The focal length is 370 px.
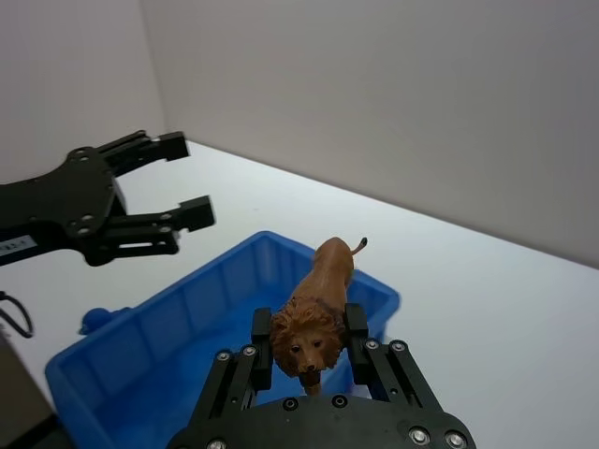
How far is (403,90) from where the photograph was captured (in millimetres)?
510

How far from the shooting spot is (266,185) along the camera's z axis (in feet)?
2.21

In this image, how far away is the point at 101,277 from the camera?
47.5cm

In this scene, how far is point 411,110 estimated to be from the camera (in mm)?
516

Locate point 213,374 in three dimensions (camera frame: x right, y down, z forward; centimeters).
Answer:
(-3.1, 5.6, 13.6)

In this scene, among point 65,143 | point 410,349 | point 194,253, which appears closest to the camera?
point 410,349

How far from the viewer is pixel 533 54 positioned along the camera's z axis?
398 millimetres

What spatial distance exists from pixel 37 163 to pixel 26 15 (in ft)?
0.88

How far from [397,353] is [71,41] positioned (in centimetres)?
85.2

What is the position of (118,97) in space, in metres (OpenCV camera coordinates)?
(-0.401, -0.285, 0.819)

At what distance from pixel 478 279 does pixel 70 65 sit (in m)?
0.82

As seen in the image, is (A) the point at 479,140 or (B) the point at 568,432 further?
(A) the point at 479,140

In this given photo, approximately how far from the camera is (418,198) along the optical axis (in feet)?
1.88

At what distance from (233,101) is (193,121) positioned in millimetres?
167

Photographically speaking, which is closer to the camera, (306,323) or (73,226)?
(306,323)

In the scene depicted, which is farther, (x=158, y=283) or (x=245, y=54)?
(x=245, y=54)

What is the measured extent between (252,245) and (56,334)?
0.23m

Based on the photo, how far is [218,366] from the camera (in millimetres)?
140

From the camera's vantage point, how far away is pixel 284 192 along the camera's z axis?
2.136 ft

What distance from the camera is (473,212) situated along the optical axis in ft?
1.72

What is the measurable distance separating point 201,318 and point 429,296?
0.25 metres

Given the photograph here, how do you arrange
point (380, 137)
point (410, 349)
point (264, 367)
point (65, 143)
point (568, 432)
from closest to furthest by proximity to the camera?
point (264, 367) < point (568, 432) < point (410, 349) < point (380, 137) < point (65, 143)

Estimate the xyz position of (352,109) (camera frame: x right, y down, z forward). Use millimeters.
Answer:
(86, -181, 577)
